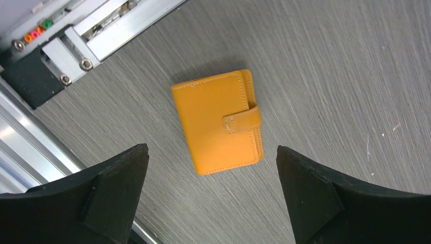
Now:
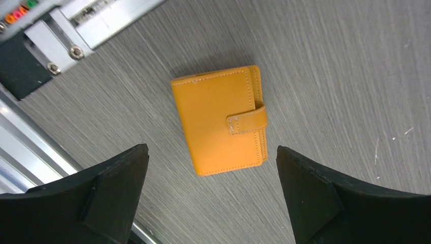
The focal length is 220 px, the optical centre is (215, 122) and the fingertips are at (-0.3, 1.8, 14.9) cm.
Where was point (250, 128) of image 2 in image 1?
[245, 127]
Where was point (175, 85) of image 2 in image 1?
[175, 89]
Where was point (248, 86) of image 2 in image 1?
[241, 88]
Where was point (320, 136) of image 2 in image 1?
[312, 134]
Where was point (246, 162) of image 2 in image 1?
[243, 161]
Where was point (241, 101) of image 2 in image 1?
[235, 102]
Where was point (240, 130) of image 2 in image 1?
[236, 129]
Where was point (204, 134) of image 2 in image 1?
[203, 135]
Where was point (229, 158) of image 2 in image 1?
[227, 157]
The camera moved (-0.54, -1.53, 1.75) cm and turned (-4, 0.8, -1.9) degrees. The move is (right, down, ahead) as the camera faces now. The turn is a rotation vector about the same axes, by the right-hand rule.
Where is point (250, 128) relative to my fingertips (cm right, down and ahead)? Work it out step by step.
Same point in image 1: (245, 127)
Lens distortion: small
With the camera's turn undone = (245, 127) rotated by (4, -0.8, 1.9) degrees = (242, 113)
Shift in y = 113 - 128 = -15 px
Pixels from centre = 113 - 122 = -9 px
Depth = (focal length · move down - pixels from centre · move ahead) / shift = (220 · (-1.53) - (-9) · 1.75) / (-15) = (-336.6 - (-15.75)) / (-15) = -320.85 / (-15) = 21.4 cm
Right of the camera = (x - centre x) · depth / focal length = (250 - 215) · 21.4 / 220 = 3.4 cm
Down from the camera = (y - centre y) · depth / focal length = (128 - 122) · 21.4 / 220 = 0.6 cm
Offset = (right, down, depth) - fingertips = (3.4, 0.6, 21.4) - (-0.3, 1.8, 14.9) = (3.7, -1.2, 6.5) cm
Between the fingers? no
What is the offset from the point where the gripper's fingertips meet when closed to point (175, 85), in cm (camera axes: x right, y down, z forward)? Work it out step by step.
Same point in image 1: (175, 89)
Lens distortion: small
With the camera's turn undone = (175, 89) rotated by (4, -0.8, 1.9) degrees = (173, 72)
Shift in y = 72 - 85 = -13 px
Pixels from centre = 72 - 122 = -50 px
Depth = (focal length · move down - pixels from centre · move ahead) / shift = (220 · (-1.53) - (-50) · 1.75) / (-13) = (-336.6 - (-87.5)) / (-13) = -249.1 / (-13) = 19.2 cm
Right of the camera = (x - centre x) · depth / focal length = (175 - 215) · 19.2 / 220 = -3.5 cm
Down from the camera = (y - centre y) · depth / focal length = (85 - 122) · 19.2 / 220 = -3.2 cm
Offset = (right, down, depth) - fingertips = (-3.5, -3.2, 19.2) - (-0.3, 1.8, 14.9) = (-3.2, -5.0, 4.3) cm
Between the fingers? no
